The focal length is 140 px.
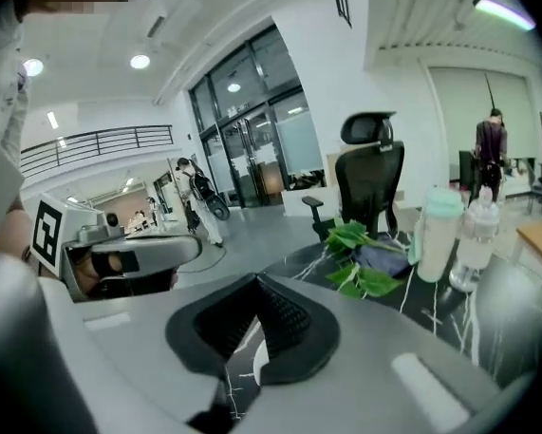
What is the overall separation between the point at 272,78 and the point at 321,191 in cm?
294.9

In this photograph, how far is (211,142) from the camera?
13.763 ft

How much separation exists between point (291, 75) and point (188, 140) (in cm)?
390.7

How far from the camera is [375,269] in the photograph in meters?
0.325

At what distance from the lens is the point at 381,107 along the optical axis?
5.760ft

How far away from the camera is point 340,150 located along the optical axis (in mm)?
2428

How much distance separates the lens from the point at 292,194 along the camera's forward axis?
2.733 meters

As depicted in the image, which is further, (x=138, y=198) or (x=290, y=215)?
(x=138, y=198)

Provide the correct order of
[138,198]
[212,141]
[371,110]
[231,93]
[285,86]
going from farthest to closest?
[138,198] > [212,141] > [231,93] > [285,86] > [371,110]

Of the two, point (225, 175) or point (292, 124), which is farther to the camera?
point (225, 175)

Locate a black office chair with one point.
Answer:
(368,183)

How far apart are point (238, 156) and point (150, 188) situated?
21.339ft

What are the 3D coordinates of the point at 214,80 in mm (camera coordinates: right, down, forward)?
(-1698, -4250, 3127)

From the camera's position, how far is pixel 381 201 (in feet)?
2.664

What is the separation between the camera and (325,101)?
2.124m

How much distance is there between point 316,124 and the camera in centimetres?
240.6

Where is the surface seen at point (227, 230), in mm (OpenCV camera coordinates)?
(-965, 303, 3081)

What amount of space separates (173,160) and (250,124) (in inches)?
140.02
